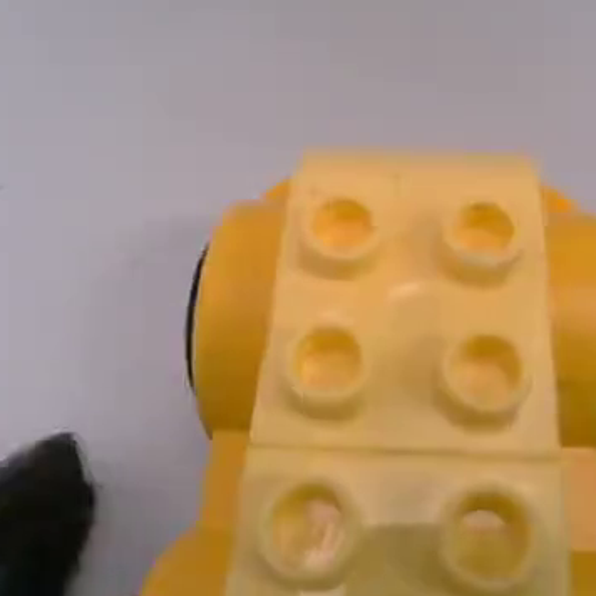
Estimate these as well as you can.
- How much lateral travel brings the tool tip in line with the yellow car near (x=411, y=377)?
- right: 1 mm
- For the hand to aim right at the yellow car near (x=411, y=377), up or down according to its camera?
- up
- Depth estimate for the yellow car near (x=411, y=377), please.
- roughly 71 mm
